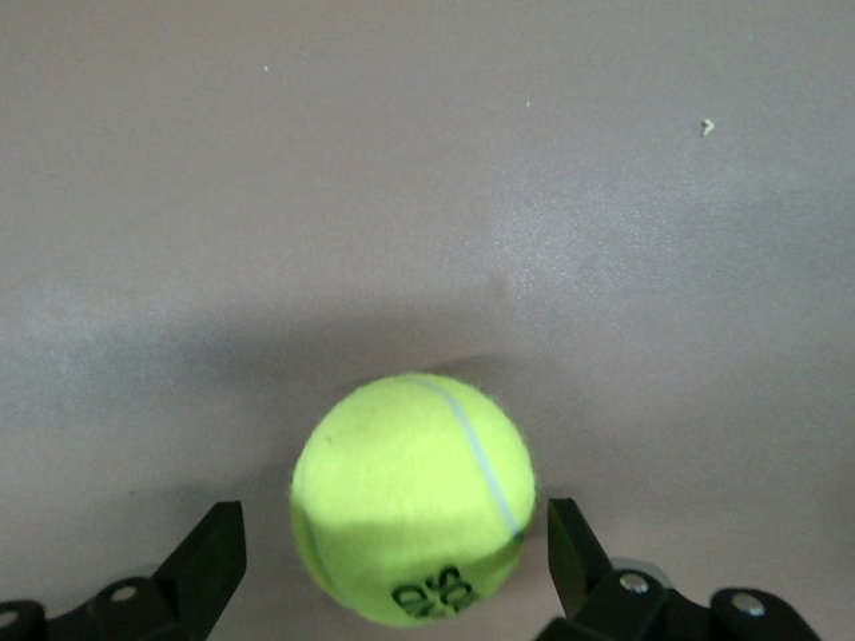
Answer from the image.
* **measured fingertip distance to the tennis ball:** 0.037 m.
